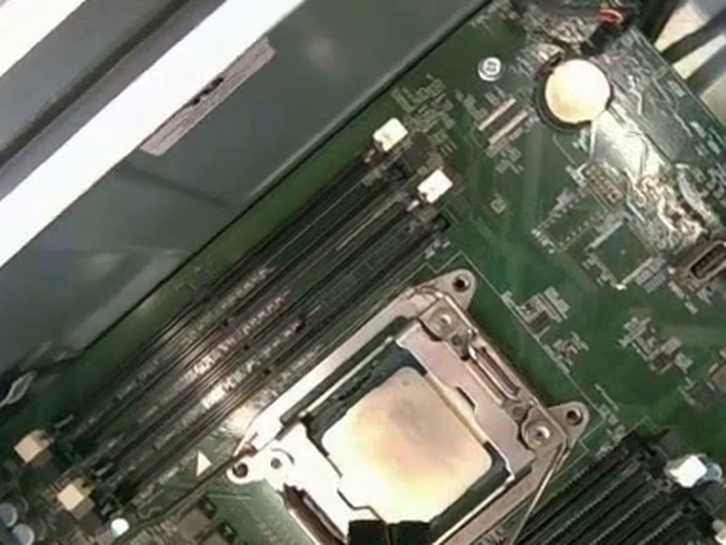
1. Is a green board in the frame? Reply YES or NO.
YES
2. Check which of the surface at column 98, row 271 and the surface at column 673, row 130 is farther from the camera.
surface at column 673, row 130
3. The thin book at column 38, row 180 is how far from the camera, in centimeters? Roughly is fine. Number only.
No thin book visible
